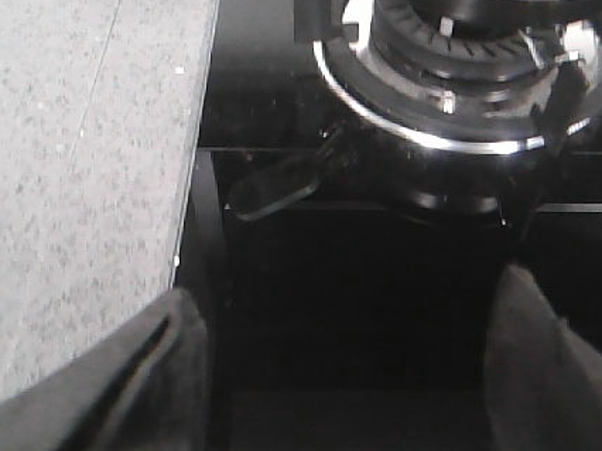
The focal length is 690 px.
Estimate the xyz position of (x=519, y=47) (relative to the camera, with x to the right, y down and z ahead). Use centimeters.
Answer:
(11.4, -9.3, 35.1)

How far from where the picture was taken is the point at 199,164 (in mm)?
356

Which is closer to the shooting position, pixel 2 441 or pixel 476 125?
pixel 2 441

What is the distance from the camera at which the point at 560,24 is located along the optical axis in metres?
0.308

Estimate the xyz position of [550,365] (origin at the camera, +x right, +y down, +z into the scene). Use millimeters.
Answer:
(35, 20, 96)

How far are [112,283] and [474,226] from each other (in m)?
0.168

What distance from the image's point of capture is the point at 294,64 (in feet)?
1.314

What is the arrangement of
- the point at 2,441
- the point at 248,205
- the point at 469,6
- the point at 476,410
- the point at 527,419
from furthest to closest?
the point at 248,205 > the point at 469,6 > the point at 476,410 > the point at 527,419 > the point at 2,441

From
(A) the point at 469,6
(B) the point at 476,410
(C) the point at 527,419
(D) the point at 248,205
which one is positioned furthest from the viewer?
(D) the point at 248,205

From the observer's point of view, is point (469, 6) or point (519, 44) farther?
point (519, 44)

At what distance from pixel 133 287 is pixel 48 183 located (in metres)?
0.078

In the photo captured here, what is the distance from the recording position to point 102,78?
397 mm

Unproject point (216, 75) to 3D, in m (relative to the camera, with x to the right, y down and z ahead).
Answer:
(-0.048, -0.085, 0.396)

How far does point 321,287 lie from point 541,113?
5.60 inches

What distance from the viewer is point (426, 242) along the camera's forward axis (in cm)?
32.4

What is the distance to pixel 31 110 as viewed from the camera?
38.1cm

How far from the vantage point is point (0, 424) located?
7.6 centimetres

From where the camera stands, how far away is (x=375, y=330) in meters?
0.298

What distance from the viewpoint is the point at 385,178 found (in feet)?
1.138

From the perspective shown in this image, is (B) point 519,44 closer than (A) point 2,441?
No

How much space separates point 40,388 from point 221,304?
22.4 cm

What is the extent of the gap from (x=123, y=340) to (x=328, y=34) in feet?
1.009

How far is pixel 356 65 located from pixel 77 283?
0.178 m
